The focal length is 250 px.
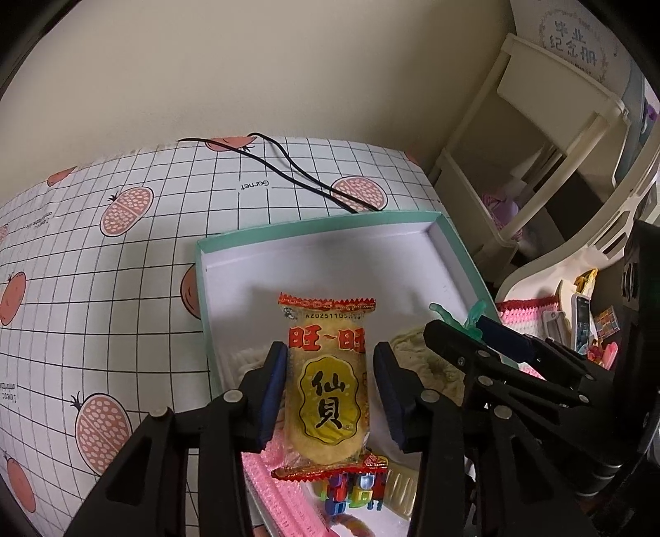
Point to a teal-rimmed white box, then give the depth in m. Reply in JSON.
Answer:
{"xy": [312, 226], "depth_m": 0.191}

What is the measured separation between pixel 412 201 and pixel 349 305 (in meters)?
0.205

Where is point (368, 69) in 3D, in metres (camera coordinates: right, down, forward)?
(0.052, -0.285, 0.243)

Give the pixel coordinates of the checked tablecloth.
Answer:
(102,289)

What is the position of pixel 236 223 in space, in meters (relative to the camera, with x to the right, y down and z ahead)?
(-0.081, -0.054, 0.207)

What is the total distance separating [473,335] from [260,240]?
167 millimetres

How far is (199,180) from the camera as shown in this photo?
0.221 metres

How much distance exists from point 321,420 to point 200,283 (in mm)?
111

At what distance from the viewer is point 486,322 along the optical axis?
15.2cm

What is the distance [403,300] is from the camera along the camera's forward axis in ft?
0.671

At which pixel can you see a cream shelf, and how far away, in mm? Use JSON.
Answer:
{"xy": [516, 186], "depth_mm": 456}

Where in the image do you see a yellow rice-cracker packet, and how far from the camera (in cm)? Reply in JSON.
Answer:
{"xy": [325, 387], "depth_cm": 10.4}

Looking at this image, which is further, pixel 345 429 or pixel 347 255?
pixel 347 255

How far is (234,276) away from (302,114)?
0.260m

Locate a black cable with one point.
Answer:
(310, 178)

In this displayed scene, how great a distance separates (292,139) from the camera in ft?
0.928

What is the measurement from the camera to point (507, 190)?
463 mm

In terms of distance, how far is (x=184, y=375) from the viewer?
0.142m

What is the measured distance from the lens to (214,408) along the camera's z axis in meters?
0.069

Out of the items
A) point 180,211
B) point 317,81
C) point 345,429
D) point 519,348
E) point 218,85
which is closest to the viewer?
point 345,429

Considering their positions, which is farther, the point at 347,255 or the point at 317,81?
the point at 317,81

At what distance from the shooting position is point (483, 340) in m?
0.152
